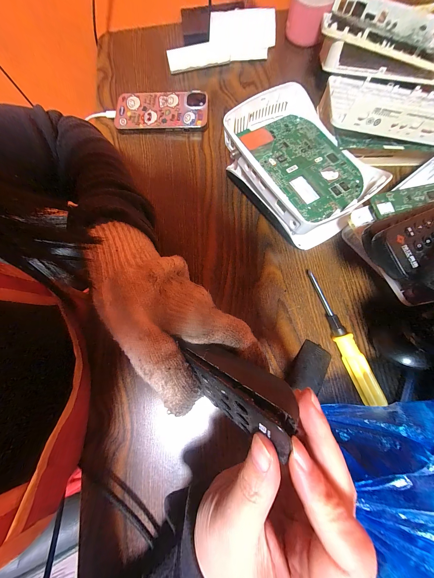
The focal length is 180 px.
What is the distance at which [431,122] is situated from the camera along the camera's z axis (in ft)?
0.672

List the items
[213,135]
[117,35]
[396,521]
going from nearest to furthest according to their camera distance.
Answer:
[396,521] < [213,135] < [117,35]

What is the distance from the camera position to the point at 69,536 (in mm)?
321

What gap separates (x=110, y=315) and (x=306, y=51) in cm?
51.3

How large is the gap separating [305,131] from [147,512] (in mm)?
472

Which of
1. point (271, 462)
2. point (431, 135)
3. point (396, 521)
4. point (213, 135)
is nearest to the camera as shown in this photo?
point (271, 462)

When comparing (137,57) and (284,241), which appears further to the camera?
(137,57)

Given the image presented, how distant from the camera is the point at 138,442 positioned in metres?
0.203

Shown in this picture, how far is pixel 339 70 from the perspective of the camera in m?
0.248

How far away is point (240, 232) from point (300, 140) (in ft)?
0.448

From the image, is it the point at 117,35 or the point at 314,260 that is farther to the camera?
the point at 117,35

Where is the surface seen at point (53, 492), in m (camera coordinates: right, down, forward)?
(-0.125, 0.156, 0.140)

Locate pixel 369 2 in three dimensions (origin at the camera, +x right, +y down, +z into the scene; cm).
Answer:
(20.9, -39.2, 25.1)

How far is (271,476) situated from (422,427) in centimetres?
14.5

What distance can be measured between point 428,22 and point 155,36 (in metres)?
0.445

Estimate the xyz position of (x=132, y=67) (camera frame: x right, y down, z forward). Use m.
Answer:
(-0.194, -0.512, 0.424)

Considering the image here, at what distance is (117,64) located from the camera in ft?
1.381

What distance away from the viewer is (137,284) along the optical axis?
0.374 feet

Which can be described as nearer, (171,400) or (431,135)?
(171,400)

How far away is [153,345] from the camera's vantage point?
107 mm

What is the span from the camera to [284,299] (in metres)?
0.232

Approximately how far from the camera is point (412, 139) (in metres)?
0.221

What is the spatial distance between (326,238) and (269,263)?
83 millimetres
